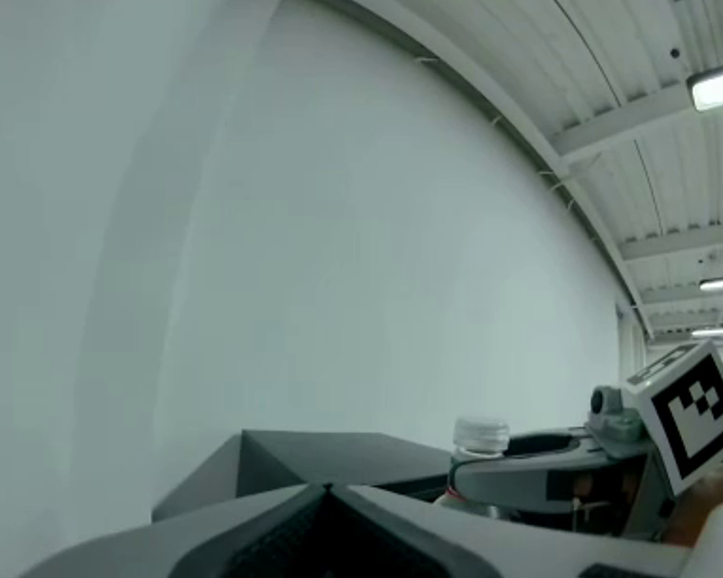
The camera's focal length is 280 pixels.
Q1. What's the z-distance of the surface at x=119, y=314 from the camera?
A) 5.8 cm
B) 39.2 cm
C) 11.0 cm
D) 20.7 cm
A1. B)

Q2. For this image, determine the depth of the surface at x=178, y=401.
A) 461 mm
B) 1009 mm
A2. A)

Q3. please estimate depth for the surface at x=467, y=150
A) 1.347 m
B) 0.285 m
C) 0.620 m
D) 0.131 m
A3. A)

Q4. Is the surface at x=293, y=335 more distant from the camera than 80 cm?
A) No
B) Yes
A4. A)

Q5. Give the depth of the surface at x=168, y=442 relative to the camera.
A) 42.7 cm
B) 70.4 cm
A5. A)

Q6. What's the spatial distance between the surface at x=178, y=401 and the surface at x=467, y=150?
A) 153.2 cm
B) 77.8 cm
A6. A)

